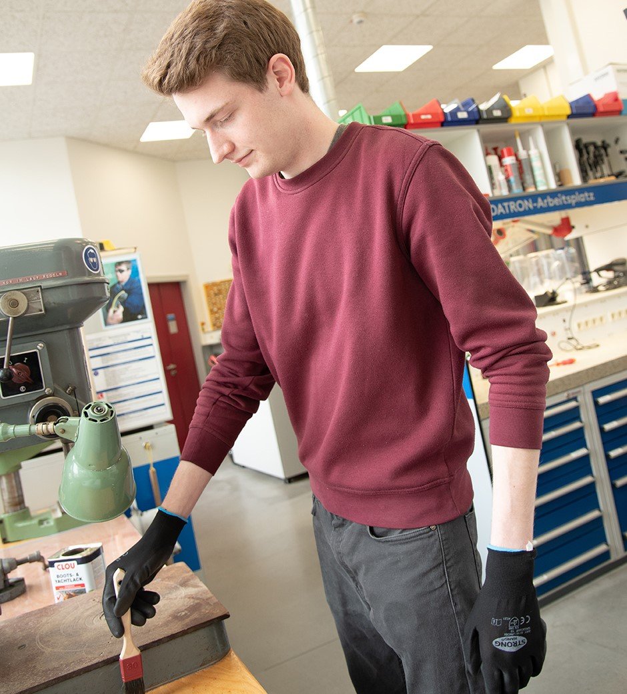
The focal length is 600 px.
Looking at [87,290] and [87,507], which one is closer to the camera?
[87,507]

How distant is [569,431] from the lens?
257 centimetres

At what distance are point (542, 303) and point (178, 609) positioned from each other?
9.33 feet

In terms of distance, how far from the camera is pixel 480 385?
2.64 meters

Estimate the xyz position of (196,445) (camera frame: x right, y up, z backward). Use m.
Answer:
(-0.22, -0.19, -1.13)

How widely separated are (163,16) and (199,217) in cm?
359

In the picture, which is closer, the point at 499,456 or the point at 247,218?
the point at 499,456

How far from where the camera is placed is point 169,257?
24.9 feet

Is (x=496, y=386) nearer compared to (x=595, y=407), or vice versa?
(x=496, y=386)

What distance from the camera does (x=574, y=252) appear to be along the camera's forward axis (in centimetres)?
360

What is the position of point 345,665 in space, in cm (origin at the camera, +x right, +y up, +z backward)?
(12, -126, -237)

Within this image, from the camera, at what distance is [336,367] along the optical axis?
100cm

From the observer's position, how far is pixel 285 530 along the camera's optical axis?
13.3ft

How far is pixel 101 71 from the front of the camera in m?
5.14

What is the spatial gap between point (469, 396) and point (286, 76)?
5.67 ft

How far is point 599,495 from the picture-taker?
2.65m

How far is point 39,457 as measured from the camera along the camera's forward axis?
318 cm

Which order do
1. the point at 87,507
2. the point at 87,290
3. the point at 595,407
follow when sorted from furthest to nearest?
the point at 595,407 > the point at 87,290 > the point at 87,507

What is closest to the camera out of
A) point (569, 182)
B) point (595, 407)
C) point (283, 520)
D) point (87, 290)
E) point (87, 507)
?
point (87, 507)

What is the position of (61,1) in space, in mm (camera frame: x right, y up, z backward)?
(-1700, 2337, -4066)

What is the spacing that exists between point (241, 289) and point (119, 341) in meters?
2.29

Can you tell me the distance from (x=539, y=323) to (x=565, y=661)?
1.65 metres

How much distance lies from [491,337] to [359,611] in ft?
1.92
